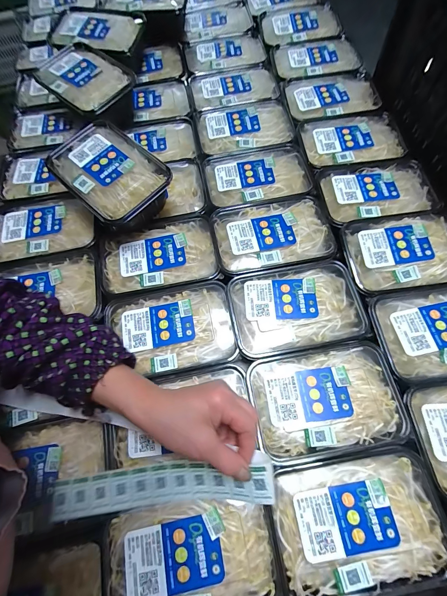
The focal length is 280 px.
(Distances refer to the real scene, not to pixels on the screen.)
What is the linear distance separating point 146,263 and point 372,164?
420mm

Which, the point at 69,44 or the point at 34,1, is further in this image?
the point at 34,1

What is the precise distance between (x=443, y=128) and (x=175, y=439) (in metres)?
0.59

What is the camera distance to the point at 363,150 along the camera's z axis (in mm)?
501

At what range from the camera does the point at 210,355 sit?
1.265 feet

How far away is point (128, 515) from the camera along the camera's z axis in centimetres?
31.7

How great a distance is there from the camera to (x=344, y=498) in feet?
1.00

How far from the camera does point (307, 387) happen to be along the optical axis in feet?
1.15

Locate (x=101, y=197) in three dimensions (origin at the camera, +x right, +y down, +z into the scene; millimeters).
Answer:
(-173, -142, 401)

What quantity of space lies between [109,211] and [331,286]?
336 millimetres

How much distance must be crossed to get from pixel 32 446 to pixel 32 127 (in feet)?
1.83

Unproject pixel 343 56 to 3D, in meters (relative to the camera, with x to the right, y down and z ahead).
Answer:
(0.257, -0.514, 0.602)

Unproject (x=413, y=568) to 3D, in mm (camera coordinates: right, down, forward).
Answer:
(192, 274, 286)

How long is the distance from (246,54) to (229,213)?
0.45 m

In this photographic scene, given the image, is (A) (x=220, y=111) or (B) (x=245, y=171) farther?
(A) (x=220, y=111)

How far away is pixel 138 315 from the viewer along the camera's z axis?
399 millimetres

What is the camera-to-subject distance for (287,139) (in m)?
0.53

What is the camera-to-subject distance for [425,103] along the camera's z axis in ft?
1.57

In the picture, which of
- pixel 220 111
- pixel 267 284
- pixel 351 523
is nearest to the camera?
pixel 351 523

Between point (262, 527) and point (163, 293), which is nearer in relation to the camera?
point (262, 527)

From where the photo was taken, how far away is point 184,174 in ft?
1.62

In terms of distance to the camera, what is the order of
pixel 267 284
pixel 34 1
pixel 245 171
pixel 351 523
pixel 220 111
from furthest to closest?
pixel 34 1 > pixel 220 111 > pixel 245 171 > pixel 267 284 > pixel 351 523

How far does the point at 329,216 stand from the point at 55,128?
0.54 meters
